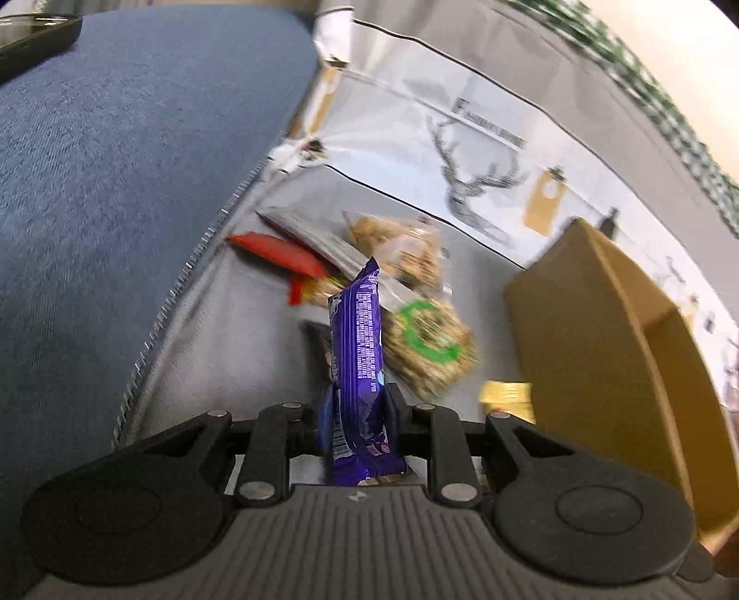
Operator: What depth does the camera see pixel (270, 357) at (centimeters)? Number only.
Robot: 21.4
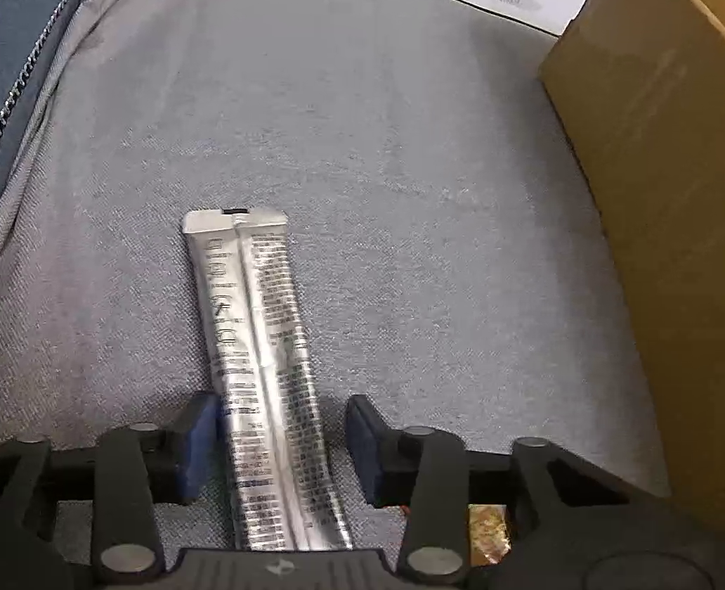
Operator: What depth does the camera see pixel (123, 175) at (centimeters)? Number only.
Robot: 19.8
